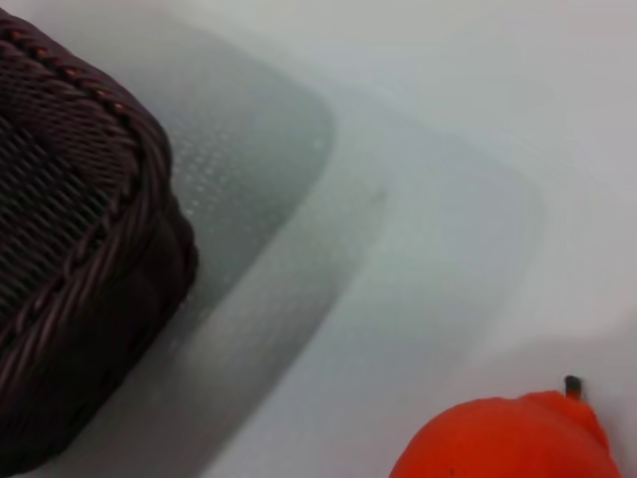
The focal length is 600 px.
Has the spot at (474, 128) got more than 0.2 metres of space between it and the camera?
yes

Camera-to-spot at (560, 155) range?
0.351 metres

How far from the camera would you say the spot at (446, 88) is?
0.383 metres

